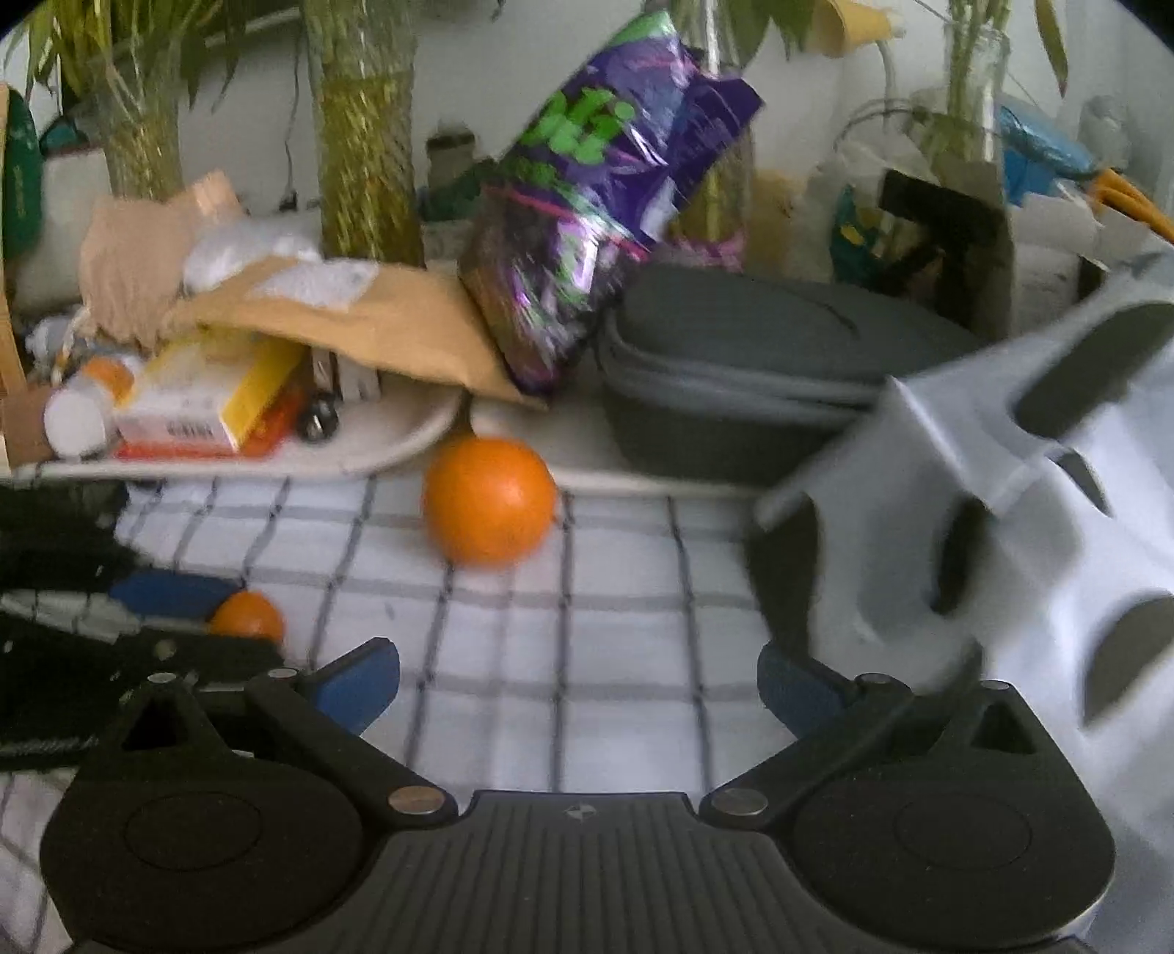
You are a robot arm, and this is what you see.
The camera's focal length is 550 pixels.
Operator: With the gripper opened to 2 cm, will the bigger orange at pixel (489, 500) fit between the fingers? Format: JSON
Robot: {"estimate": false}
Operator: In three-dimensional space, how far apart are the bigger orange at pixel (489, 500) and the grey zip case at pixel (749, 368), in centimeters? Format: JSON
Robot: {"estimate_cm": 10.7}
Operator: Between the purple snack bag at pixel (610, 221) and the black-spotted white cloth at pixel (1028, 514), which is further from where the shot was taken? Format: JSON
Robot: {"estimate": "purple snack bag"}
